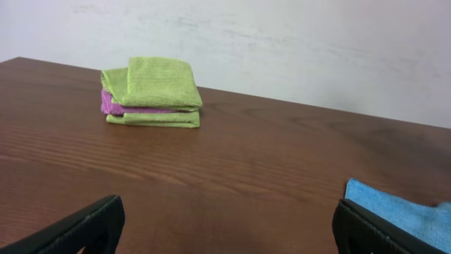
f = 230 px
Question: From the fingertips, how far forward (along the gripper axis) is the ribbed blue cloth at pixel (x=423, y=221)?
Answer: I'd say 169 millimetres.

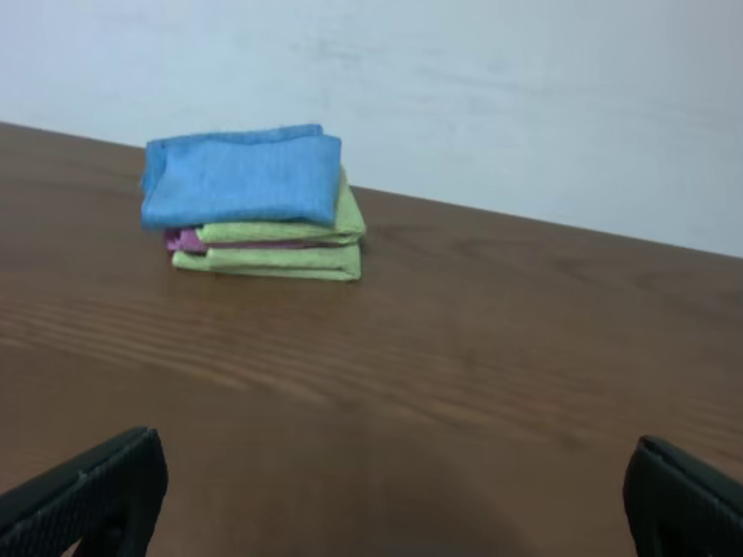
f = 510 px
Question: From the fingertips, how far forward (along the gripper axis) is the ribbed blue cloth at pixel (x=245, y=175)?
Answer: I'd say 363 millimetres.

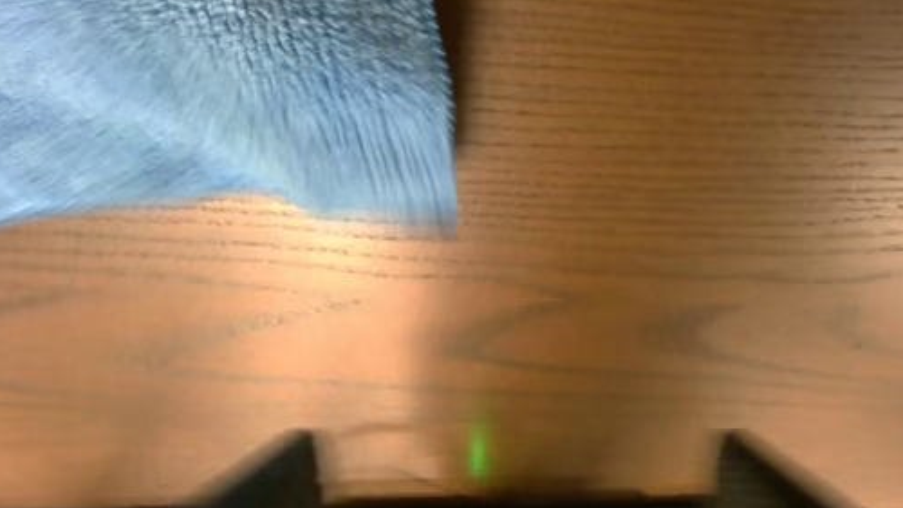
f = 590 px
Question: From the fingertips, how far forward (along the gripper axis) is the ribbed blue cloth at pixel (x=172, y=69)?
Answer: I'd say 96 millimetres.

